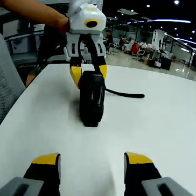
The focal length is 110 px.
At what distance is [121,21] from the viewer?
16.827ft

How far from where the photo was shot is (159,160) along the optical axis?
0.497 ft

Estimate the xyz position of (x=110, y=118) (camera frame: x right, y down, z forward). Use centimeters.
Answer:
(2.6, 4.2, 23.6)

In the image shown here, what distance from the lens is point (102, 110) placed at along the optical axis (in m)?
0.203

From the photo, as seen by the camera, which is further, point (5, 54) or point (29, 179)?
point (5, 54)

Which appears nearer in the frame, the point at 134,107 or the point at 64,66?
the point at 134,107

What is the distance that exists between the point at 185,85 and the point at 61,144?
2.329 feet

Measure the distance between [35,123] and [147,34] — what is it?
6.717 meters

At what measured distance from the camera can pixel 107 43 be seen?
4.580 m

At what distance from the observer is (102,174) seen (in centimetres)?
13.2

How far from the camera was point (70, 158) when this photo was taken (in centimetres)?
14.7

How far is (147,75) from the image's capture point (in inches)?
21.24

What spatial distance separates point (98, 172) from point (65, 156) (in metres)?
0.054

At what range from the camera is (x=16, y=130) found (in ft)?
0.555

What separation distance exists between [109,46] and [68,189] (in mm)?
5128

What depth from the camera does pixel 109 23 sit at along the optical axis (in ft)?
17.196

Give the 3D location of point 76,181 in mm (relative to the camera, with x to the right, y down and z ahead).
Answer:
(-27, 109, 117)

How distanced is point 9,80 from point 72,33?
0.718 feet

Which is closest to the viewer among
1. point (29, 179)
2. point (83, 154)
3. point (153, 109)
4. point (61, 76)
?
point (29, 179)

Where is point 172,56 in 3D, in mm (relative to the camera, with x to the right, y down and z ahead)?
(3875, -2138, 4701)

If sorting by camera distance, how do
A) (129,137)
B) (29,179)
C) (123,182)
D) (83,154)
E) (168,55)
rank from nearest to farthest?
(29,179) < (123,182) < (83,154) < (129,137) < (168,55)

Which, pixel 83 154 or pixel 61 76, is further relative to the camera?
pixel 61 76

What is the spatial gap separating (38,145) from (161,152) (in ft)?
0.700
